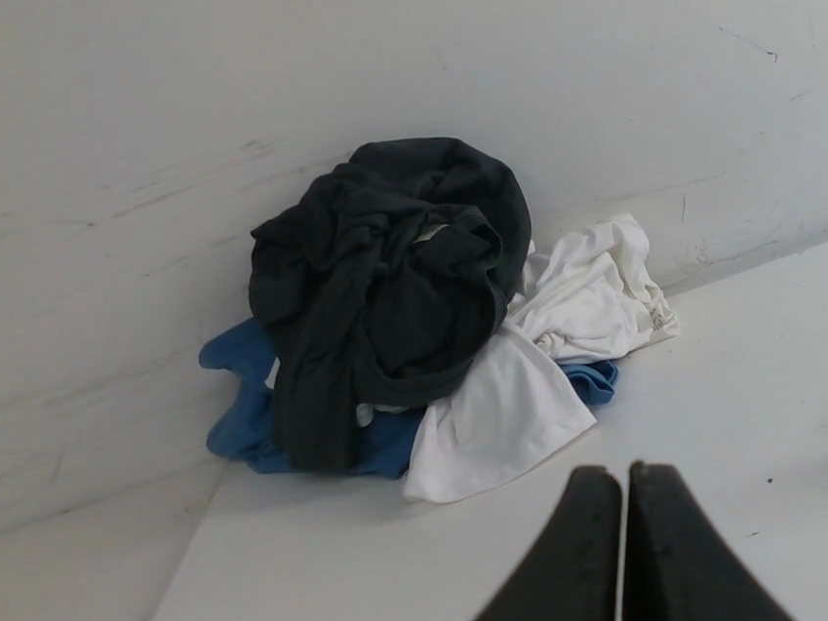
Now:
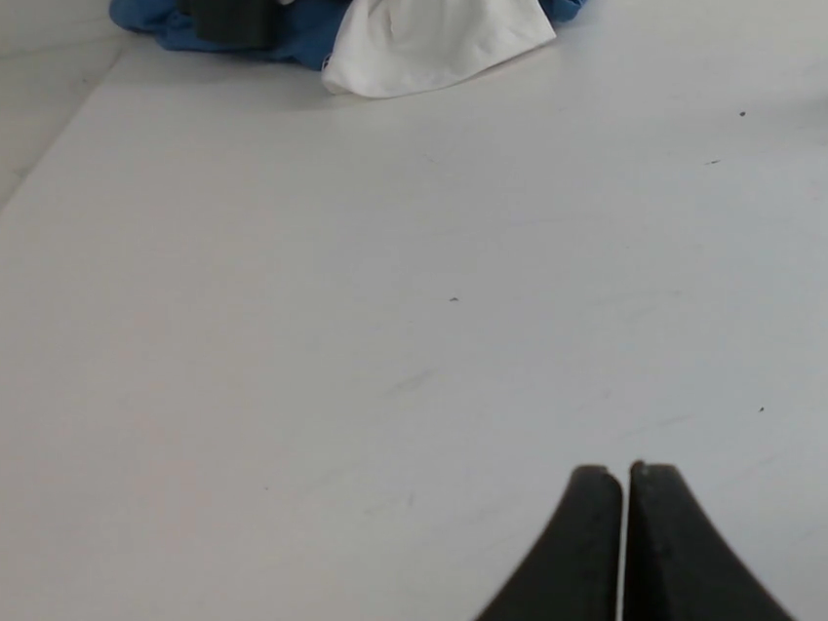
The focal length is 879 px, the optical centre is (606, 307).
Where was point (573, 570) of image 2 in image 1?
on the gripper
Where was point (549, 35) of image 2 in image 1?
[591, 422]
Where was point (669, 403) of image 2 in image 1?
out of view
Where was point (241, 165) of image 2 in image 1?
[339, 586]
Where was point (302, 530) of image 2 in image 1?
out of view
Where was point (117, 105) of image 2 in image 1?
[222, 536]
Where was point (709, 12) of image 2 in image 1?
[723, 379]
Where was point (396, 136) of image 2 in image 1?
[471, 539]
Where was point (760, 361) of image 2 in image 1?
out of view
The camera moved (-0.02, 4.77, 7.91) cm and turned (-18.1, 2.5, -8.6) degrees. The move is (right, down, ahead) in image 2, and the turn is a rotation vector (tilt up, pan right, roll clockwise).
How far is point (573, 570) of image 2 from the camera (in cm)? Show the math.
Match in image 1: it moves with the camera, so can't triangulate
Estimated depth ~ 8.6 cm
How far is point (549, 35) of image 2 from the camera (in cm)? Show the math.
Match in image 1: (591, 422)
Lens distortion: small
With the camera's turn undone = (591, 422) rotated by (18.1, -2.5, 8.6) degrees = (556, 136)
Disparity in y = 136 - 35 = 101 px
Pixels from centre = 136 - 307 = -171 px
Depth = (focal length * move down - pixels from centre * move ahead) / disparity = (879 * 4.77 - (-171) * 7.91) / 101 = (4192.83 - (-1352.61)) / 101 = 5545.44 / 101 = 54.9 cm
